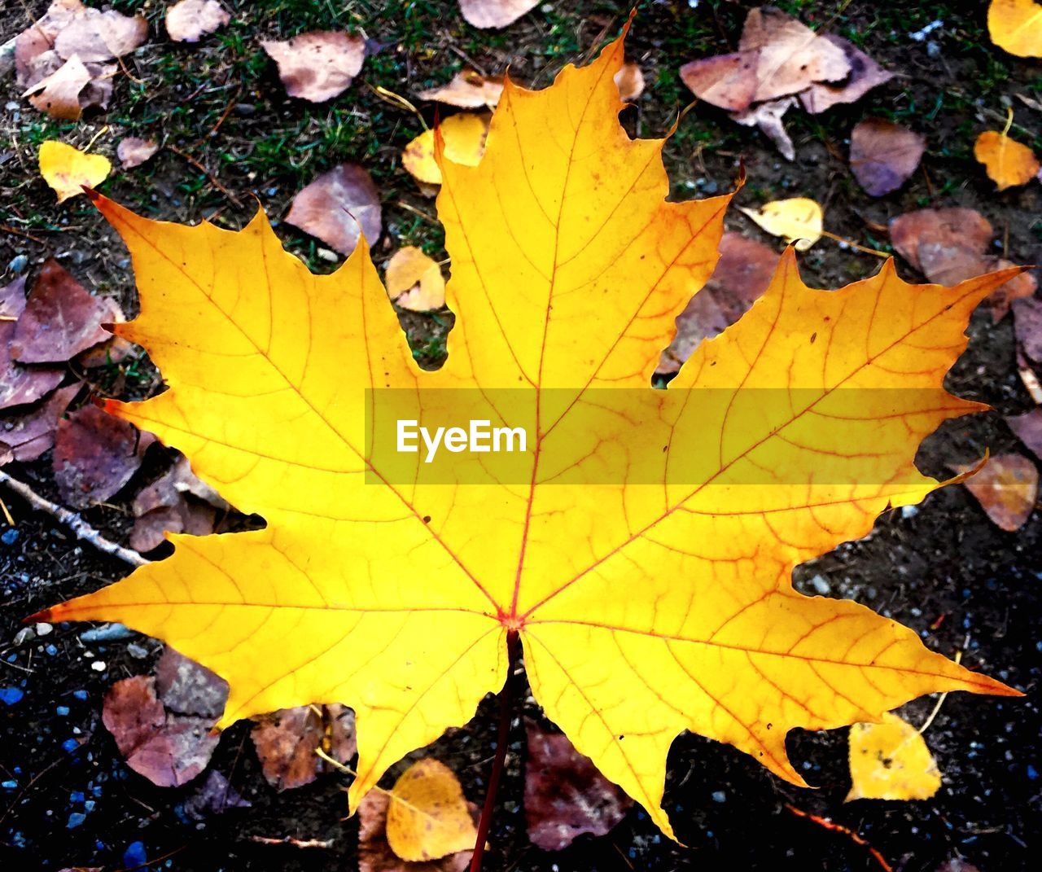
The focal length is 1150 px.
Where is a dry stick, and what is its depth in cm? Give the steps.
Pixel: (293, 842)
Edge pixels: (250, 839), (331, 844)
Apparent size = √((331 - 250)² + (844 - 839)²) = 81 px
Actual size ≈ 3.3 cm
Distance = focal length × actual size / apparent size = 1150 × 3.3 / 81 = 46.9 cm
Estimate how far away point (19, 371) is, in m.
0.517
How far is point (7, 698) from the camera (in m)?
0.478
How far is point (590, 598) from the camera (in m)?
0.376
